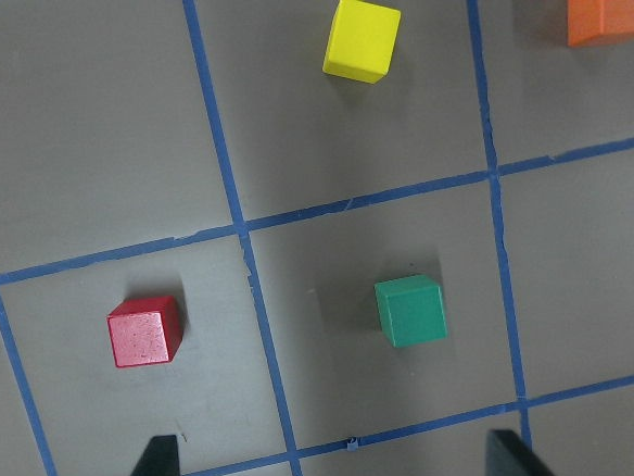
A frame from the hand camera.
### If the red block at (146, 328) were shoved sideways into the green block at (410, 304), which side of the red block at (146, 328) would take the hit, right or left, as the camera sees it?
Right.

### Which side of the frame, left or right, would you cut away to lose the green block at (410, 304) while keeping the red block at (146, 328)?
Right.

